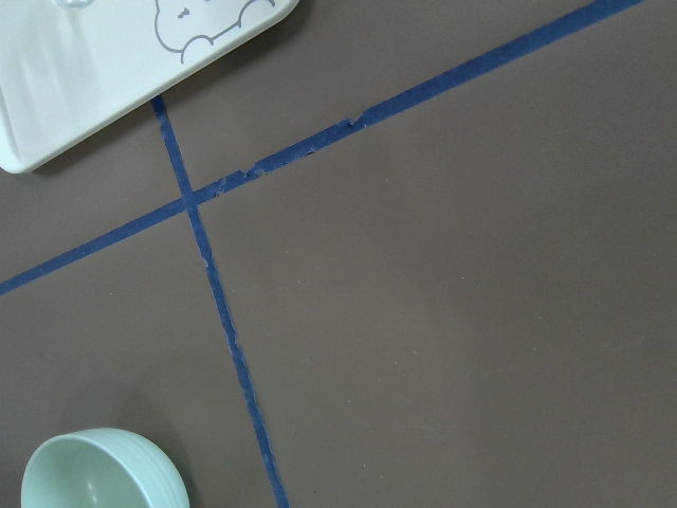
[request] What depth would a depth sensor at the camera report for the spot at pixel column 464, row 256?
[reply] Looks like 27.2 centimeters.
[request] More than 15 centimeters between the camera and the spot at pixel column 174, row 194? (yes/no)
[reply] yes
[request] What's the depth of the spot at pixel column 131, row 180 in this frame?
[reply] 36.2 centimeters from the camera.
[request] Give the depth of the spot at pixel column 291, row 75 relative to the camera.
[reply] The depth is 30.3 centimeters.
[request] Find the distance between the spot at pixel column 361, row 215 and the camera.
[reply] Close to 29.4 centimeters.
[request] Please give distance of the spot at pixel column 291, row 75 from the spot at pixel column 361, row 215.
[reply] It comes to 9.8 centimeters.
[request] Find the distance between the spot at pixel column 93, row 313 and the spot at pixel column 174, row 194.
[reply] I'd say 12.7 centimeters.
